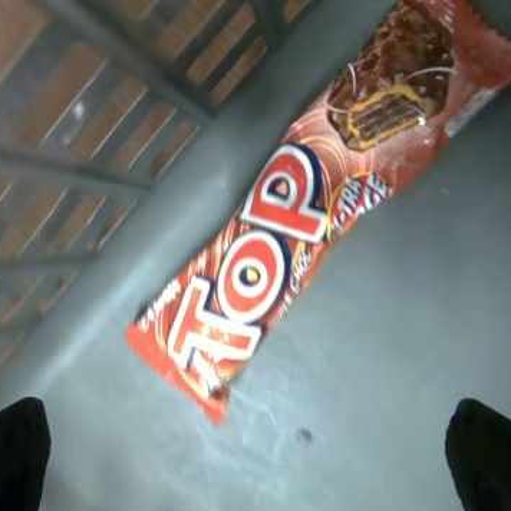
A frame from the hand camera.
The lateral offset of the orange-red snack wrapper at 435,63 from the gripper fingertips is 7cm to the right.
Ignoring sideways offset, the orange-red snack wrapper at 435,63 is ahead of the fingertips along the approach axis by 10cm.
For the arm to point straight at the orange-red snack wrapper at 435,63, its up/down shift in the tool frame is 6cm up.
